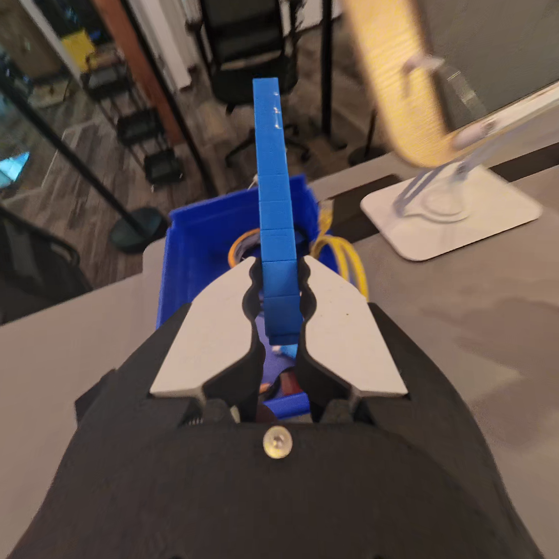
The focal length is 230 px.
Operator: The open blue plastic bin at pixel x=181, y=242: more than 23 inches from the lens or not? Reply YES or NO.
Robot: NO
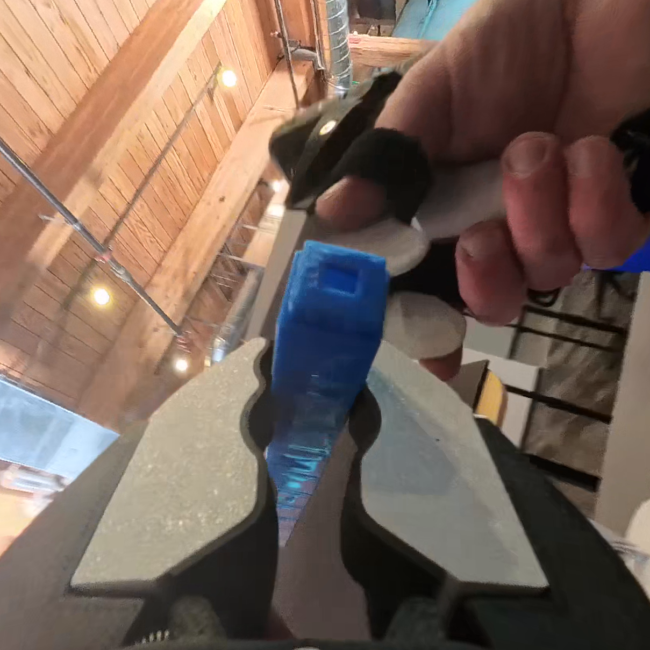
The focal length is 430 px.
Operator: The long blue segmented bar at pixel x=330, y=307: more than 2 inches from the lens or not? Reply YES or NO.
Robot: YES
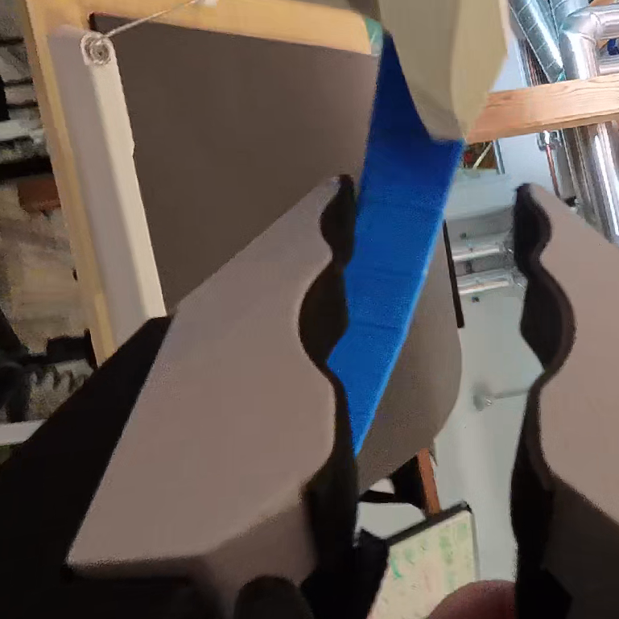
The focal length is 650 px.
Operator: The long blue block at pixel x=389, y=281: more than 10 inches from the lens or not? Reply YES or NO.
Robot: NO
